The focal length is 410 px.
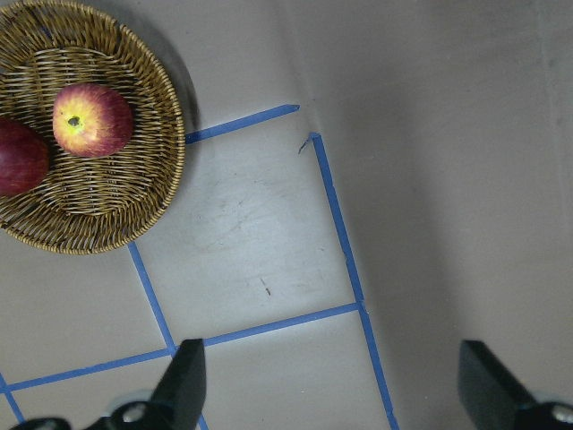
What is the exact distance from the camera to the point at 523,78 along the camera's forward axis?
41.6 cm

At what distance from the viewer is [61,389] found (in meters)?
0.523

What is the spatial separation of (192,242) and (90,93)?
0.603 feet

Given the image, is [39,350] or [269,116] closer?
[269,116]

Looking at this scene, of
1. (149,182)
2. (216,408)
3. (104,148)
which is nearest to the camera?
(104,148)

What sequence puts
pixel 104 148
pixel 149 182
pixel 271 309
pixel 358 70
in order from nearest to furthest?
pixel 104 148, pixel 358 70, pixel 149 182, pixel 271 309

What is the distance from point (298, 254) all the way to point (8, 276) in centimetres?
34.6

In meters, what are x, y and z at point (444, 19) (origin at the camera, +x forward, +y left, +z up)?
(0.406, -0.151, 0.191)

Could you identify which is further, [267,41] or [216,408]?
[216,408]

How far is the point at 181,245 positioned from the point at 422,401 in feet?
1.137

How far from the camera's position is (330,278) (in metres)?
0.473

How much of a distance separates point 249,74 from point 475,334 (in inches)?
15.28

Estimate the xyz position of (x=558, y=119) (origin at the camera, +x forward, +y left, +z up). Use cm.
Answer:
(42.4, -27.5, 9.7)

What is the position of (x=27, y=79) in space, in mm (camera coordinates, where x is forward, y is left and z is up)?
(431, 275, 141)

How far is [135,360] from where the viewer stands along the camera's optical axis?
50.9 cm

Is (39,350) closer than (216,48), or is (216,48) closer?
(216,48)

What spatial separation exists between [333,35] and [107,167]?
0.275 m

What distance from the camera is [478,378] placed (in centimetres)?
13.0

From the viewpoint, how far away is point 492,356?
5.26 inches

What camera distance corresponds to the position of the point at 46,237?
45.1 centimetres

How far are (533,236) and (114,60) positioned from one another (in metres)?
0.482

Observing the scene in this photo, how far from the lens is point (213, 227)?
465 millimetres

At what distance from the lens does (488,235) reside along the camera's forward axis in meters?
0.454
